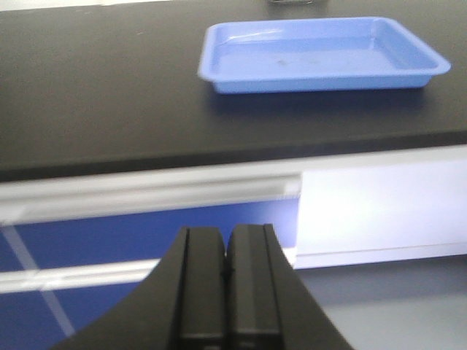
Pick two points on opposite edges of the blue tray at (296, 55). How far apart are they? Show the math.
Actual size ≈ 33.2 cm
Opposite edges: (201, 58), (435, 51)
Size in pixels = √((435 - 201)² + (58 - 51)²) = 234 px
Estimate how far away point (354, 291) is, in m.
1.15
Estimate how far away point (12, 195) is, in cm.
41.6
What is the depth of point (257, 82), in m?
0.47
